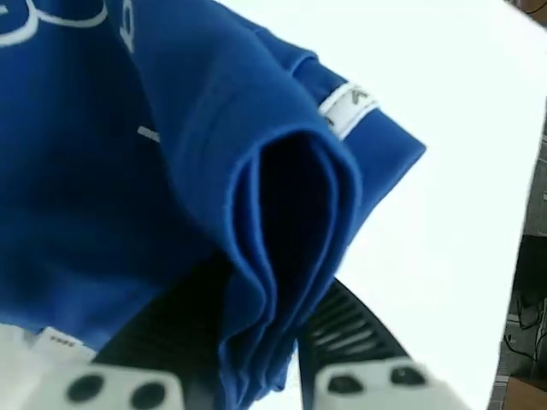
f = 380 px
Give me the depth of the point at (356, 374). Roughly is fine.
Roughly 0.08 m.
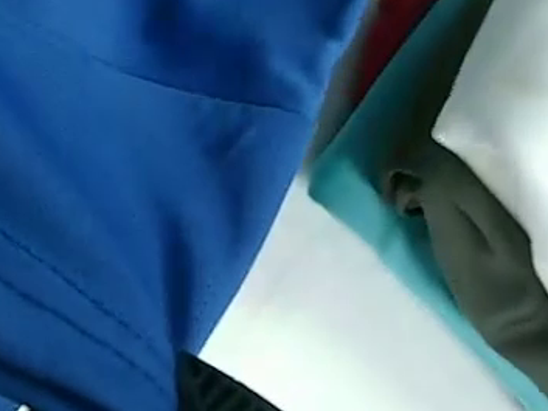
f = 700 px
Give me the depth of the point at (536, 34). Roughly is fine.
Roughly 0.17 m.
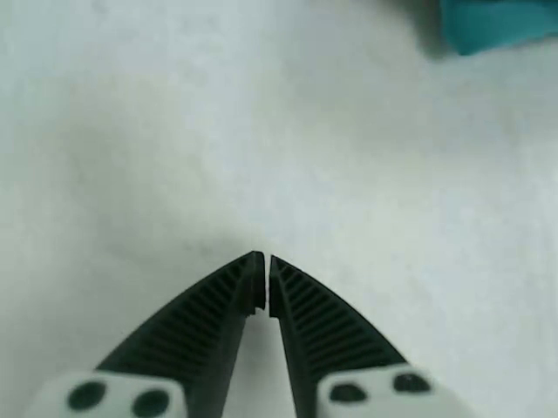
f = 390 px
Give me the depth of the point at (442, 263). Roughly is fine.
Roughly 0.13 m.
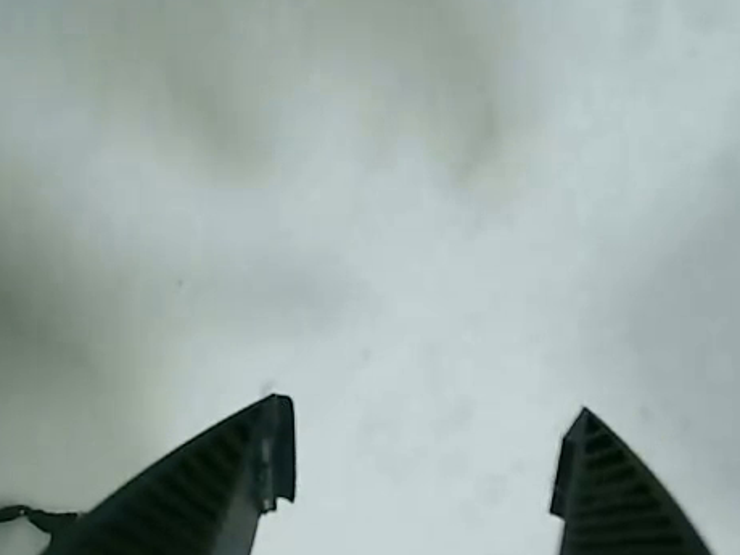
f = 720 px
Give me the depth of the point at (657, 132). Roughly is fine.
Roughly 0.16 m.
